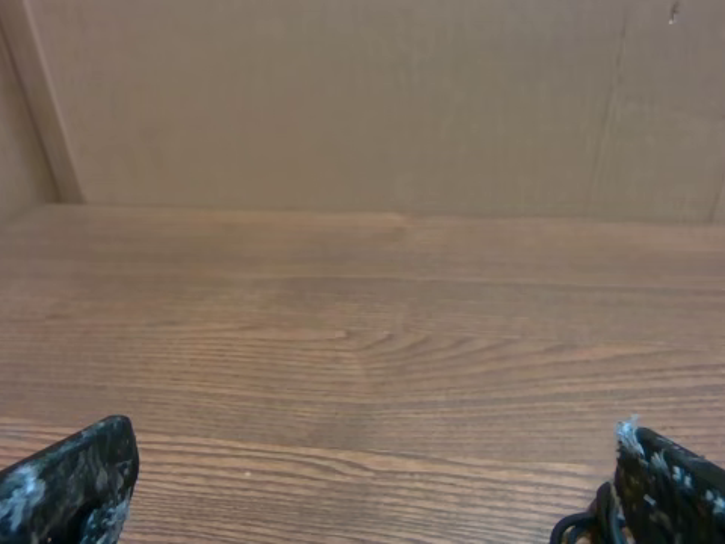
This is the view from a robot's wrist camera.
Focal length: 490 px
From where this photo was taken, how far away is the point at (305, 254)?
0.534 m
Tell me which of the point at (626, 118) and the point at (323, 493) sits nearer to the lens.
the point at (323, 493)
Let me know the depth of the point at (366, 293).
0.460 m
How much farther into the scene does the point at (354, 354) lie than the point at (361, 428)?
0.065 m
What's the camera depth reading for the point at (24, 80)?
0.627 m
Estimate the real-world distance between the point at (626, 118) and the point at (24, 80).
0.724 m
